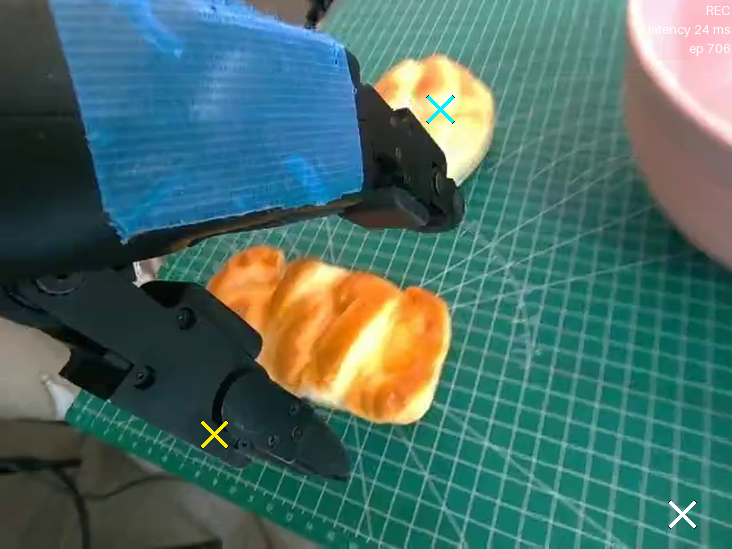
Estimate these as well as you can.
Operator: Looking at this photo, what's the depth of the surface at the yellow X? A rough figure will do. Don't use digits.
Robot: Eighty-seven millimetres.
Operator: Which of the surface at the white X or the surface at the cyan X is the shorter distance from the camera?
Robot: The surface at the white X.
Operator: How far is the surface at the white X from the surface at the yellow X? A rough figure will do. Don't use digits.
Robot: One hundred sixty-nine millimetres.
